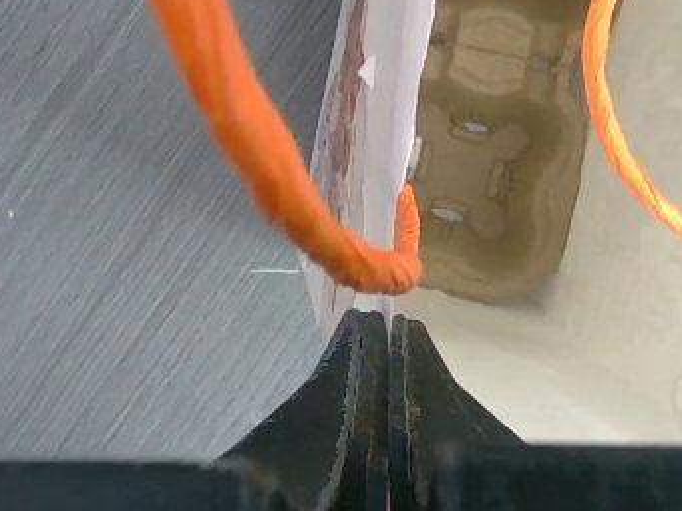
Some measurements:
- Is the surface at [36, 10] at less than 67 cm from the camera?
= Yep.
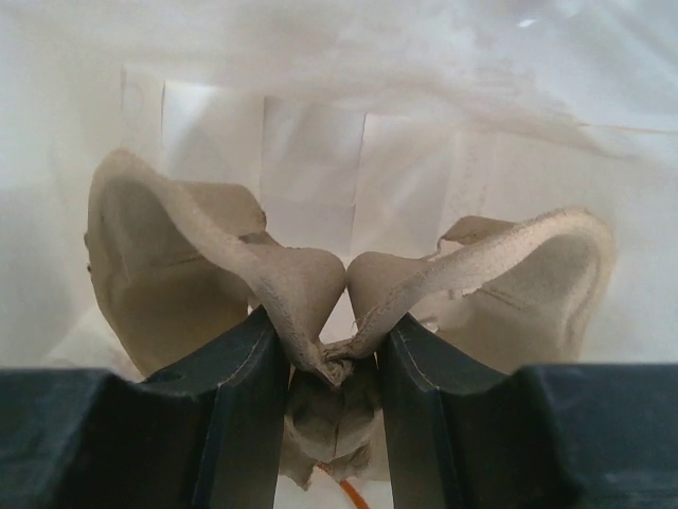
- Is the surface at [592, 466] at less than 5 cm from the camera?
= Yep.
